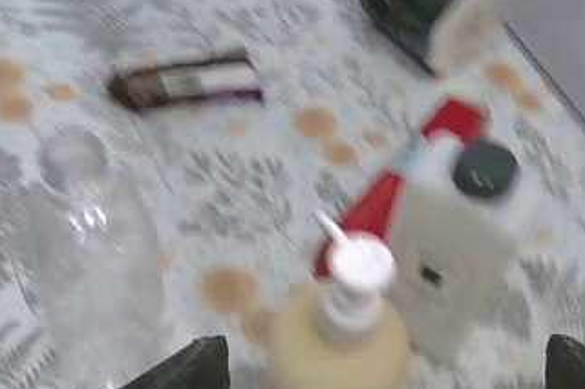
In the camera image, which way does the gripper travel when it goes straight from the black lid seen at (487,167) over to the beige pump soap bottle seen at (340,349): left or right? left
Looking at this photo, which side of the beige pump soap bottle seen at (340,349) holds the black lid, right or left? right
